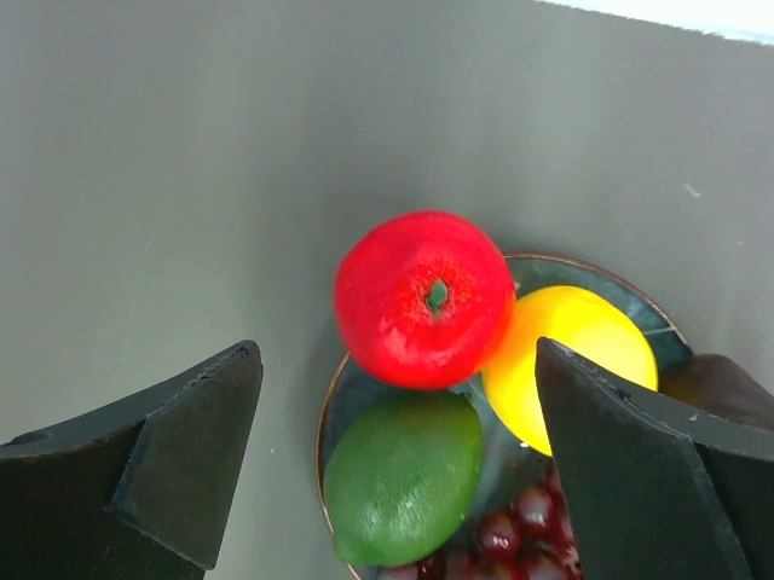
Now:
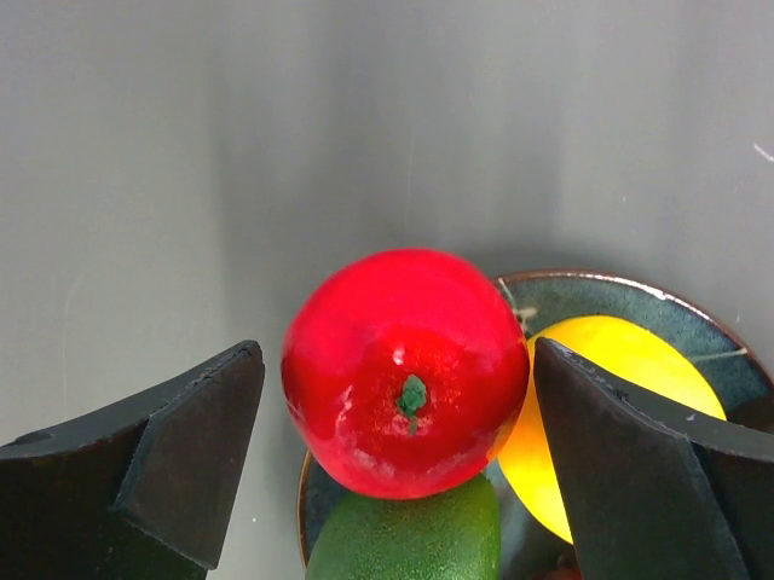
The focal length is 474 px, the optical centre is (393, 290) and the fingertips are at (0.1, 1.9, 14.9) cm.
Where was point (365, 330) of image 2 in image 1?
[408, 248]
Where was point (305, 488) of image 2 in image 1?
[326, 412]
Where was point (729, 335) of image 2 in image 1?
[662, 314]
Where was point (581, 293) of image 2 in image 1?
[554, 271]
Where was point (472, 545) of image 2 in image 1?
[462, 446]
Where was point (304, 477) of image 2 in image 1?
[326, 402]
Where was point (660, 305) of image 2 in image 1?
[613, 287]
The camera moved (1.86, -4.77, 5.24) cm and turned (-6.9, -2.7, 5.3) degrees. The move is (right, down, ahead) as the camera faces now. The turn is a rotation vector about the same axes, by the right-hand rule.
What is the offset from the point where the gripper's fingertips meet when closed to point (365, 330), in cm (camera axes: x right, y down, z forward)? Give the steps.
In image 1: (408, 248)
Lens distortion: small
With the camera's turn undone = (408, 248) rotated by (6.9, 2.7, -5.3) degrees = (424, 187)
Disparity in y = 187 - 330 = -143 px
Pixels from centre = 187 - 290 = -103 px
Depth = (focal length × move down - pixels from centre × move ahead) / disparity = (474 × (-4.77) - (-103) × 5.24) / (-143) = (-2260.98 - (-539.72)) / (-143) = -1721.26 / (-143) = 12.0 cm
Right of the camera = (x - centre x) × depth / focal length = (365 - 393) × 12.0 / 474 = -0.7 cm
Down from the camera = (y - centre y) × depth / focal length = (330 - 290) × 12.0 / 474 = 1.0 cm
Offset = (right, down, depth) - fingertips = (-0.7, 1.0, 12.0) - (0.1, 1.9, 14.9) = (-0.8, -0.9, -2.9) cm
Would closing now pinch that exact spot? no
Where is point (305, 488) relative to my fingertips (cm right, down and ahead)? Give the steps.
In image 1: (326, 412)
Lens distortion: small
With the camera's turn undone = (326, 412) rotated by (6.9, 2.7, -5.3) degrees = (359, 357)
Disparity in y = 357 - 488 = -131 px
Pixels from centre = 357 - 290 = 67 px
Depth = (focal length × move down - pixels from centre × move ahead) / disparity = (474 × (-4.77) - 67 × 5.24) / (-131) = (-2260.98 - 351.08) / (-131) = -2612.06 / (-131) = 19.9 cm
Right of the camera = (x - centre x) × depth / focal length = (305 - 393) × 19.9 / 474 = -3.7 cm
Down from the camera = (y - centre y) × depth / focal length = (488 - 290) × 19.9 / 474 = 8.3 cm
Offset = (right, down, depth) - fingertips = (-3.7, 8.3, 19.9) - (0.1, 1.9, 14.9) = (-3.8, 6.4, 5.0) cm
Would closing now pinch that exact spot? no
